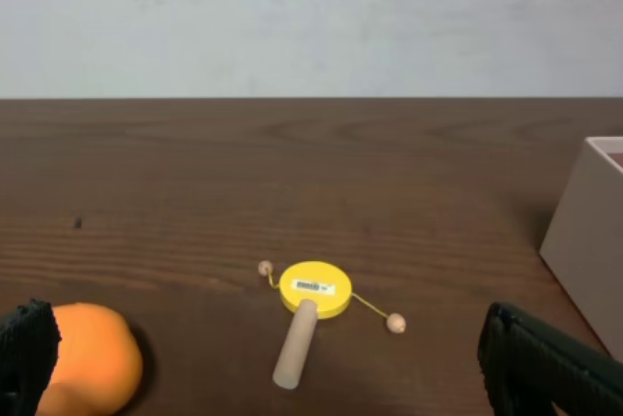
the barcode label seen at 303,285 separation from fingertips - 22.2cm
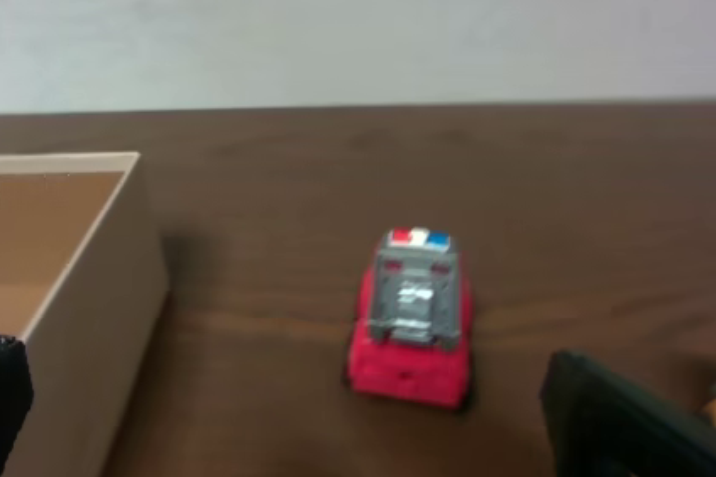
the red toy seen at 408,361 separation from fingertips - 16.3cm
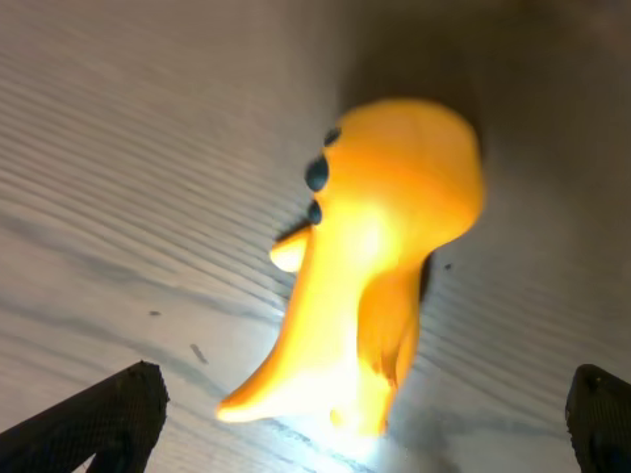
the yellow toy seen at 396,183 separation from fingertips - 7.5cm
